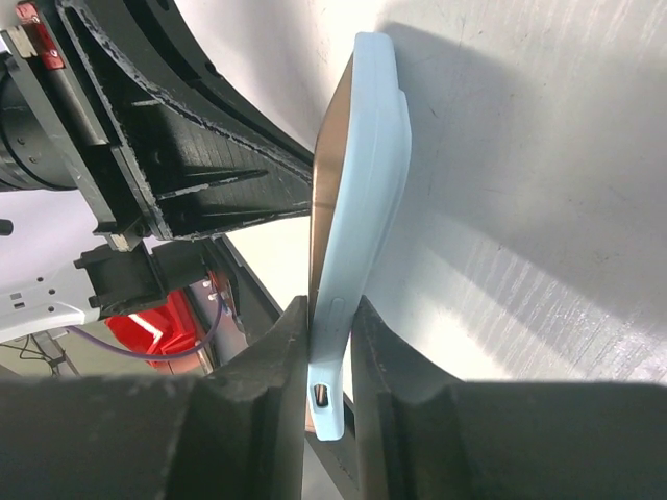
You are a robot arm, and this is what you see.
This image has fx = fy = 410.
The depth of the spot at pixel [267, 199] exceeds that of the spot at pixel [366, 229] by 8.2 cm.
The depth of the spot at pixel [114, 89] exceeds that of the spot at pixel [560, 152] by 4.8 cm.
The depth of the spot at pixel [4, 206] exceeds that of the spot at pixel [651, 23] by 59.8 cm.
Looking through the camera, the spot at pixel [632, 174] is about 8.9 cm away.
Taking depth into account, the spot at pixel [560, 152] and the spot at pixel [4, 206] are 84.0 cm apart.
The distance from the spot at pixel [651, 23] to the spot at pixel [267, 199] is 14.1 cm.
